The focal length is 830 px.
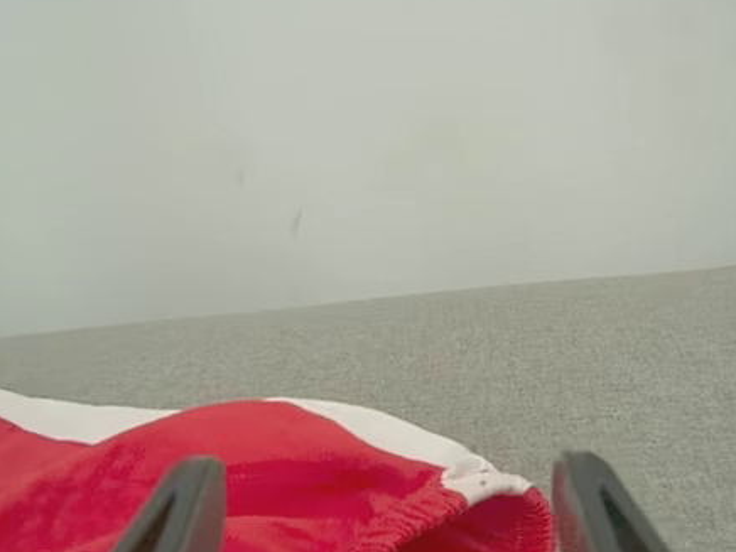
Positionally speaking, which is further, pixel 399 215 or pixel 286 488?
pixel 399 215

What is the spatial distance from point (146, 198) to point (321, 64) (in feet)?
0.514

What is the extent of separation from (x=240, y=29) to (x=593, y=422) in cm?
38.5

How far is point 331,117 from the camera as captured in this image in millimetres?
583

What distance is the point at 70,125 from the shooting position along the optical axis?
23.94 inches

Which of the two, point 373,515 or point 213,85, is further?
point 213,85

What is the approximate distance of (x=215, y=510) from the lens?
0.102 m

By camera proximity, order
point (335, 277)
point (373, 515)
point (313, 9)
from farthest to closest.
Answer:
point (335, 277)
point (313, 9)
point (373, 515)

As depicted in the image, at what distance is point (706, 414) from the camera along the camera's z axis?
0.933ft

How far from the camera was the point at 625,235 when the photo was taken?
1.897 ft

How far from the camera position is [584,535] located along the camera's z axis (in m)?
0.091

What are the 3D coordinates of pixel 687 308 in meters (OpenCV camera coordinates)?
(0.146, 0.014, 0.374)

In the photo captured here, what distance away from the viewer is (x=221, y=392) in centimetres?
35.5

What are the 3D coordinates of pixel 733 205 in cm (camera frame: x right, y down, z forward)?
(24.5, -4.8, 56.1)

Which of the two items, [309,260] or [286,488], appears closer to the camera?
[286,488]

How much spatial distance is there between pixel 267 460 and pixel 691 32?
1.387ft

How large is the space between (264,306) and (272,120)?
0.132 meters

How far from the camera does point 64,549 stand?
0.217 m

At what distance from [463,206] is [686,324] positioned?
0.251 meters

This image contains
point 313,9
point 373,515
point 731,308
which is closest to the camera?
point 373,515

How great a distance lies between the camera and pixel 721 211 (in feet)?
1.849

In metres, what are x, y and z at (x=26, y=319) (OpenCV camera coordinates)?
(-0.265, 0.035, 0.662)

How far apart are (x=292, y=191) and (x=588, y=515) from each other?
0.521m
